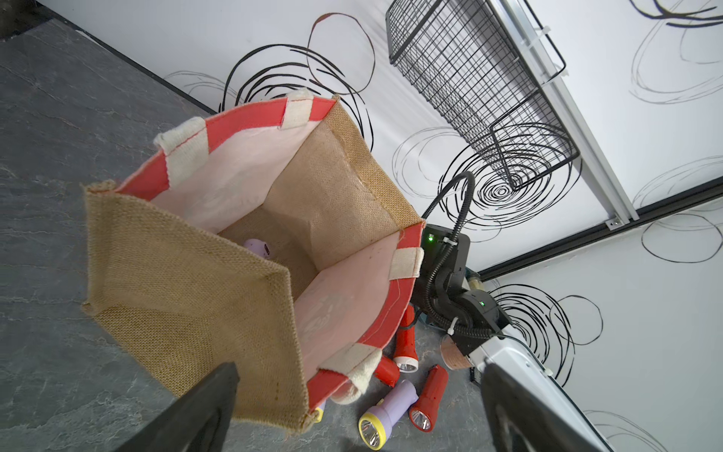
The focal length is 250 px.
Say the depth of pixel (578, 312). 683 mm
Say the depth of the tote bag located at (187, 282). 186 mm
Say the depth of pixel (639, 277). 616 mm
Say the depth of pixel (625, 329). 604 mm
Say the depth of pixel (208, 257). 154 mm
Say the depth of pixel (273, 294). 168 mm
